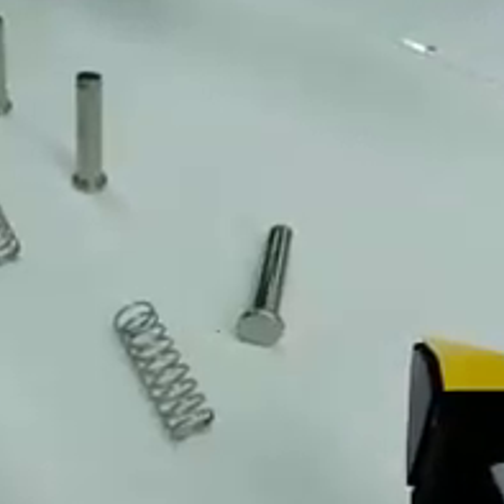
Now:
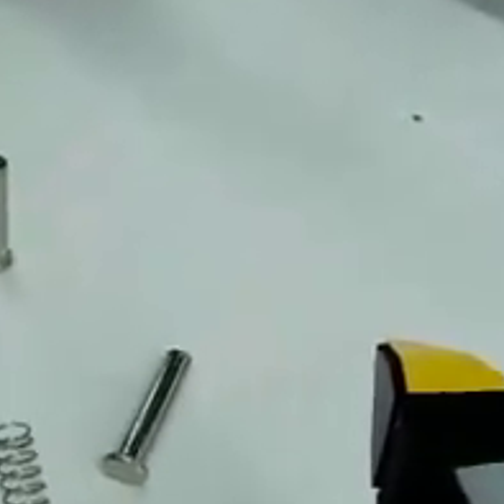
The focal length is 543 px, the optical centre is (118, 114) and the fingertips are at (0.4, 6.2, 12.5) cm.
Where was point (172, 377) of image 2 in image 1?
[281, 245]
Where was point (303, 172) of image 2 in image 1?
[344, 97]
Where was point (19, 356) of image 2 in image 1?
[130, 253]
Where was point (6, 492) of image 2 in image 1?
[144, 367]
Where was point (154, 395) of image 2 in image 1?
[272, 260]
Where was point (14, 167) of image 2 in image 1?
[104, 84]
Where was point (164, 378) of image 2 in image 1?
[276, 246]
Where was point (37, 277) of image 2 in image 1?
[130, 191]
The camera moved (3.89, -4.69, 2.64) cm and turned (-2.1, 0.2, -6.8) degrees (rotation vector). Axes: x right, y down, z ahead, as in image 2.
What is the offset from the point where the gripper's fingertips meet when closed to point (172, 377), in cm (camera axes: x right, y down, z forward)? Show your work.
Match in image 1: (281, 245)
Lens distortion: too large to triangulate
Depth ≈ 19.5 cm
Right of the camera ≈ 2.1 cm
Down from the camera ≈ 10.3 cm
Offset = (right, down, depth) - fingertips = (2.1, 10.3, 19.5) - (0.4, 6.2, 12.5) = (1.7, 4.1, 7.0) cm
Is that point where the fingertips would close? no
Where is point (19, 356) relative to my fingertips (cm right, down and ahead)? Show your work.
Match in image 1: (130, 253)
Lens distortion: too large to triangulate
Depth ≈ 20.1 cm
Right of the camera ≈ -4.0 cm
Down from the camera ≈ 9.8 cm
Offset = (right, down, depth) - fingertips = (-4.0, 9.8, 20.1) - (0.4, 6.2, 12.5) = (-4.4, 3.6, 7.6) cm
Is that point where the fingertips would close? no
